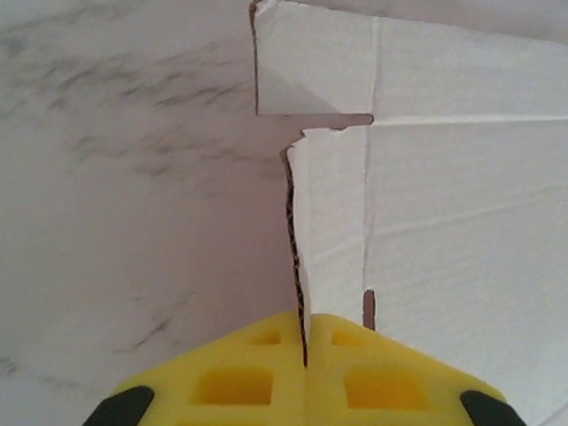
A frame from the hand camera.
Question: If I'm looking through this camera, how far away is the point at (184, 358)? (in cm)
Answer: 7.4 centimeters

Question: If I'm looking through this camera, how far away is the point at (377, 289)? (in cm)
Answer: 17.6 centimeters

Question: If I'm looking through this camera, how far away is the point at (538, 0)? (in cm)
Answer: 24.9 centimeters

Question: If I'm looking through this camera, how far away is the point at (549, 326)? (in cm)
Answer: 24.1 centimeters

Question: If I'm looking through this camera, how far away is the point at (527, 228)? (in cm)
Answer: 23.8 centimeters

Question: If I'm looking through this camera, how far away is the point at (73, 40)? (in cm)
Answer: 13.1 centimeters

